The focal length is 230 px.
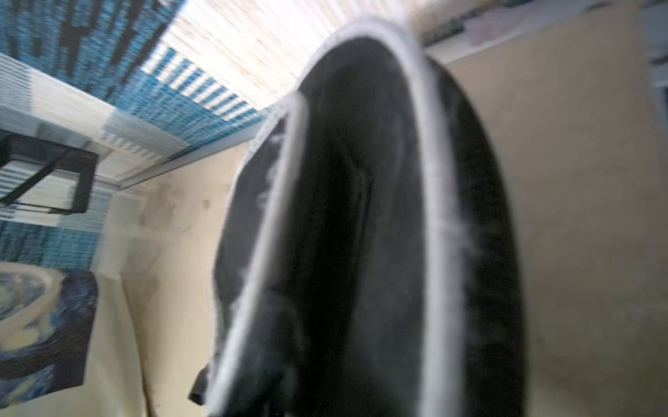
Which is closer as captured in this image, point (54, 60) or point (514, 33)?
point (514, 33)

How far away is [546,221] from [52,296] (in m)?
0.556

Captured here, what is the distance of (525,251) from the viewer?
104mm

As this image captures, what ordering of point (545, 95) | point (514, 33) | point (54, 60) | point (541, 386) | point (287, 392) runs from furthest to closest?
point (54, 60) > point (514, 33) > point (545, 95) > point (541, 386) > point (287, 392)

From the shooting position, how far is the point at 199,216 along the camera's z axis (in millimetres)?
324

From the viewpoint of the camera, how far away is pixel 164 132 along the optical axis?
0.416 m

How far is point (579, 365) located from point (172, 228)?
1.492 ft

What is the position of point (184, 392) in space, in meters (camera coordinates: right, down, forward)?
(-0.152, 0.182, 0.245)

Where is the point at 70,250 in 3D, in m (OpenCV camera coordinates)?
(-0.840, 0.134, 0.755)

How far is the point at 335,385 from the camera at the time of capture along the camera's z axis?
0.227 feet

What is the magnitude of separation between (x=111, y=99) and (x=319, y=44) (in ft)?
1.113

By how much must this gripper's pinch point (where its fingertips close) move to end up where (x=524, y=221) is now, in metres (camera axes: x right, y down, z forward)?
(0.088, -0.044, 0.011)

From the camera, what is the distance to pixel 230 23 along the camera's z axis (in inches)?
7.67

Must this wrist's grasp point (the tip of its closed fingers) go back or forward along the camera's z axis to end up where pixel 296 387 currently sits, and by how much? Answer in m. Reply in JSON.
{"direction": "back", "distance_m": 0.030}

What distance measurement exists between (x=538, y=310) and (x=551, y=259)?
0.020 meters

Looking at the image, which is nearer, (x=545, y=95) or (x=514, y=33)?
(x=545, y=95)

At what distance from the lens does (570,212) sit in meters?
0.098

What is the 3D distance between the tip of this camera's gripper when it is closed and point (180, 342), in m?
0.271

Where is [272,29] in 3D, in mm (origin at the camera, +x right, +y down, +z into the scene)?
(-48, -136, 193)

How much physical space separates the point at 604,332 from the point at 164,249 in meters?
0.470

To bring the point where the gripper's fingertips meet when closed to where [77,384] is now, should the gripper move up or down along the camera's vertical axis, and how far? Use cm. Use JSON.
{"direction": "down", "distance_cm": 14.9}

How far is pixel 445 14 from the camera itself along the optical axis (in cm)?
16.0

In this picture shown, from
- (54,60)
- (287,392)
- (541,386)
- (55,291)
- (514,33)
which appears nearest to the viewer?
(287,392)

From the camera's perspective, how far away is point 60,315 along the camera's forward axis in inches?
12.67

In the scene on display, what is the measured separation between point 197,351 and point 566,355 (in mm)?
295

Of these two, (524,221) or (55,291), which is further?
(55,291)

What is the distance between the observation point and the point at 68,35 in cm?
23.7
